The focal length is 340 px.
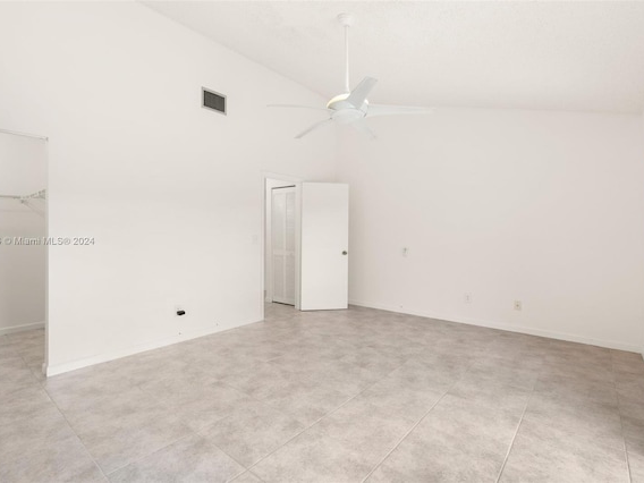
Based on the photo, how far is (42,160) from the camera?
14.2 ft

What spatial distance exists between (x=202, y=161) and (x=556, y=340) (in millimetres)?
4674

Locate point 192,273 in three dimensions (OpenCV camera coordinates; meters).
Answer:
(-1.50, 0.37, 3.90)

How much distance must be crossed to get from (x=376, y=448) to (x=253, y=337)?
7.62 ft

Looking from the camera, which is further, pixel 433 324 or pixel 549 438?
pixel 433 324

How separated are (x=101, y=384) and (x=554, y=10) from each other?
4250 mm

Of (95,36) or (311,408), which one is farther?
(95,36)

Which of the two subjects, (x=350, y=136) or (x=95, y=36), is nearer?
(x=95, y=36)

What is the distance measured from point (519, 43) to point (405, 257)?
10.4ft

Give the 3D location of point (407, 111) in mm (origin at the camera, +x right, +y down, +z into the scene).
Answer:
(699, -1067, 2834)

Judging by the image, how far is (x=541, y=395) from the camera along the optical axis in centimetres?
272

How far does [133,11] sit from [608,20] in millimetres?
3914

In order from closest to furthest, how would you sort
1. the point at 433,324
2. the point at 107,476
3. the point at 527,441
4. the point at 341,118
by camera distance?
the point at 107,476
the point at 527,441
the point at 341,118
the point at 433,324

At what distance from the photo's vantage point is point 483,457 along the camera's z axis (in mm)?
1942

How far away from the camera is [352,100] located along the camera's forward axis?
2555 millimetres

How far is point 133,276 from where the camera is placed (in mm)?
3387

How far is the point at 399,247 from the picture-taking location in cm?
537

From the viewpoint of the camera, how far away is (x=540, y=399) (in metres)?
2.65

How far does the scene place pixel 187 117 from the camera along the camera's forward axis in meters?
3.78

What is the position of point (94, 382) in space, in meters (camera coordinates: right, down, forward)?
(-1.86, 1.15, 2.74)

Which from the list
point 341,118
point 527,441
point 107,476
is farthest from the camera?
point 341,118

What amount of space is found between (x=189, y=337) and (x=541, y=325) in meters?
4.23

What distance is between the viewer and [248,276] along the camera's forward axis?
4.58 metres
